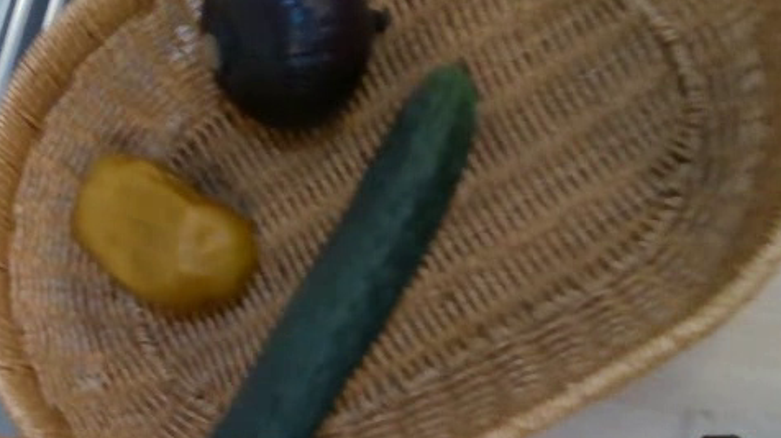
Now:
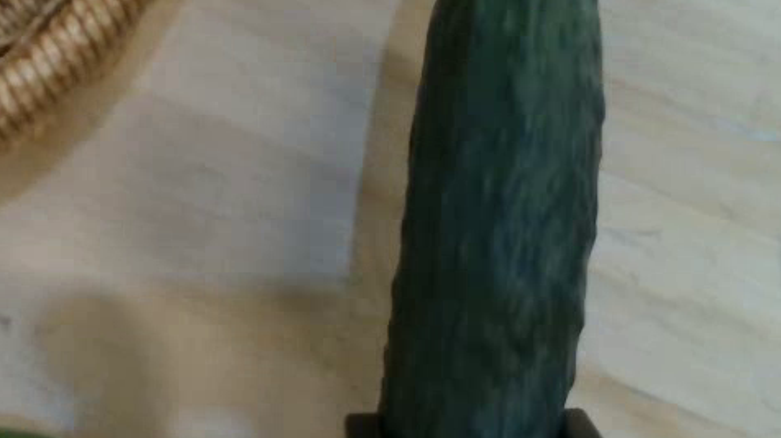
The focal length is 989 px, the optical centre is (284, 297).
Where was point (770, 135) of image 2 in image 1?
out of view
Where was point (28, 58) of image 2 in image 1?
[767, 244]
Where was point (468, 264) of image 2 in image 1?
out of view
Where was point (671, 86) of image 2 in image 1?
out of view
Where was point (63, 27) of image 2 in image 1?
out of view
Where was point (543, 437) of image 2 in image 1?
out of view
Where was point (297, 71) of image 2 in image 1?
out of view
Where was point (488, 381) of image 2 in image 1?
out of view
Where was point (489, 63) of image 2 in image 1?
out of view
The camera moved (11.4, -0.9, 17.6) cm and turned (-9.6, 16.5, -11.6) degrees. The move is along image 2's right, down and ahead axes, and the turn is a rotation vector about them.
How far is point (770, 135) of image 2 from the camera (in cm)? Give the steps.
Same point in image 1: out of view, so can't triangulate
Depth ~ 25.2 cm
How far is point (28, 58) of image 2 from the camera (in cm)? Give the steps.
Same point in image 1: (767, 244)
Lens distortion: small
With the camera's turn undone = (767, 244) rotated by (9.6, -16.5, 11.6) degrees = (472, 152)
Shift in x = 472 - 28 = 444 px
Pixels from centre = 472 - 284 = 188 px
Depth = (focal length * move right - pixels from centre * move ahead) / shift = (989 * 11.4 - 188 * 17.6) / 444 = (11274.6 - 3308.8) / 444 = 7965.8 / 444 = 17.9 cm
